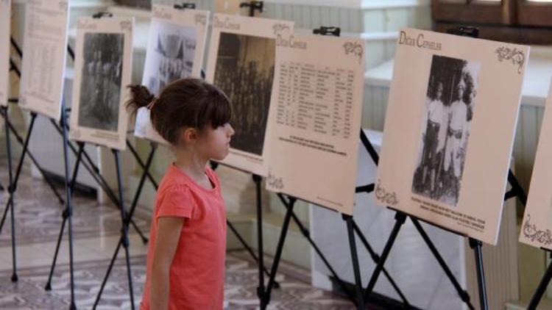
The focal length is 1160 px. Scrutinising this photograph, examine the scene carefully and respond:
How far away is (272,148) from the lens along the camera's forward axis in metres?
4.94

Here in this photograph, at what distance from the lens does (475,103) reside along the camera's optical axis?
385 cm

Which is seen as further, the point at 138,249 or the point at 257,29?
the point at 138,249

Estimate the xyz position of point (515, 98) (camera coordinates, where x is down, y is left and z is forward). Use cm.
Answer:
(-18, -76, 369)

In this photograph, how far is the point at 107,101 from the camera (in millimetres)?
5922

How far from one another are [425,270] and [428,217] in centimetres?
146

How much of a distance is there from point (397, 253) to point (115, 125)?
5.06 ft

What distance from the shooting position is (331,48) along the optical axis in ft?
15.0

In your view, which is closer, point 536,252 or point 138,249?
point 536,252

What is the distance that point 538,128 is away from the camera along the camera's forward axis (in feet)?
17.4

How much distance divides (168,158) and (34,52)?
2078 millimetres

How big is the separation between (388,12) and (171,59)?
1302 mm

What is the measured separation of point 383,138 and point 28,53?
2.96 m

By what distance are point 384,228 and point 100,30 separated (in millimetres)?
1776

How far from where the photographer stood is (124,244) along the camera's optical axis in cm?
563

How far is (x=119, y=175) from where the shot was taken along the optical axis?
218 inches

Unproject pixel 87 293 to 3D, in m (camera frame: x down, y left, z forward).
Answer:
(0.75, 1.01, 6.28)

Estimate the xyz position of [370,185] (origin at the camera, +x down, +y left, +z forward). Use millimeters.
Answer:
(118, -365, 4492)

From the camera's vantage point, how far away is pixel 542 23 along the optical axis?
5.76 m

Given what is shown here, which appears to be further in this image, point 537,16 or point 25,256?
point 25,256

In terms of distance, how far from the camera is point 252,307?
5969 millimetres

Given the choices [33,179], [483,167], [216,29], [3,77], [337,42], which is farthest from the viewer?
[33,179]

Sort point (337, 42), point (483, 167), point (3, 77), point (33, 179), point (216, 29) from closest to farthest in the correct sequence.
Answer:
point (483, 167) < point (337, 42) < point (216, 29) < point (3, 77) < point (33, 179)
